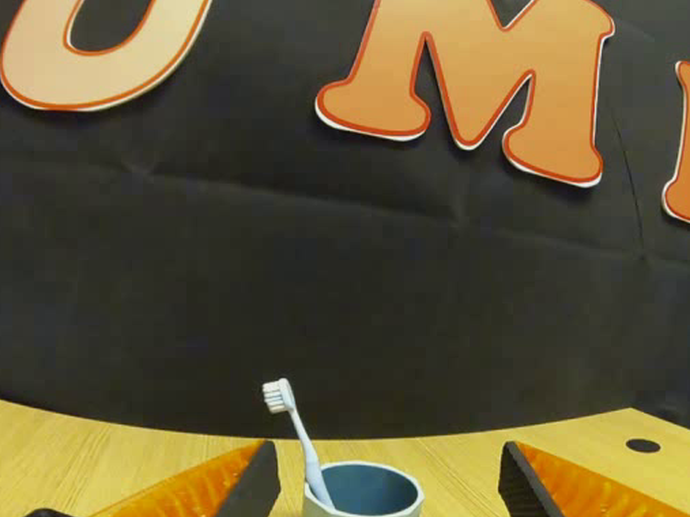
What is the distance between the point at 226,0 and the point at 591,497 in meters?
0.52

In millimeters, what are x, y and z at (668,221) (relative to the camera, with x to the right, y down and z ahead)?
(514, -70, 553)

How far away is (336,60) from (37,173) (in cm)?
34.7

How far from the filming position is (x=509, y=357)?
53.2 centimetres

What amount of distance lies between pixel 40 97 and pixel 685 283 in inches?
38.96

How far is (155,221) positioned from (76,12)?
29.6 cm

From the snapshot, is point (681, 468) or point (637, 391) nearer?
point (681, 468)

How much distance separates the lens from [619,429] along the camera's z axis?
1.736ft

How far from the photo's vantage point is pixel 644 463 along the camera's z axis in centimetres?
41.1

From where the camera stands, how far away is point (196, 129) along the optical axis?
0.40 m

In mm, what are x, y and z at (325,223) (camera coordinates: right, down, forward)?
(-20, -41, 447)

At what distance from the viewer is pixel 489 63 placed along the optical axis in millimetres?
443

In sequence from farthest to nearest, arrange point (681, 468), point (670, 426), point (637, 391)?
point (637, 391) → point (670, 426) → point (681, 468)

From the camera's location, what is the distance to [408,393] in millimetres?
510

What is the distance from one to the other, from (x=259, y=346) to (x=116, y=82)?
355mm

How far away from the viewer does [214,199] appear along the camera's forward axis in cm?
41.9

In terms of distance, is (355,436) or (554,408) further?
(554,408)

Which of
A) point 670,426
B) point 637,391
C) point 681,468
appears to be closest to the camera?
point 681,468

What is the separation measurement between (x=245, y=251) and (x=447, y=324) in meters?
0.25

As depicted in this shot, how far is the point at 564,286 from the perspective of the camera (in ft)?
1.73

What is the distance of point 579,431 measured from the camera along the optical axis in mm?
534

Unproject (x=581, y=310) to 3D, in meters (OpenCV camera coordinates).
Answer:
(0.331, 0.084, 0.543)

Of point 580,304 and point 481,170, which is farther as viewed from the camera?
point 580,304
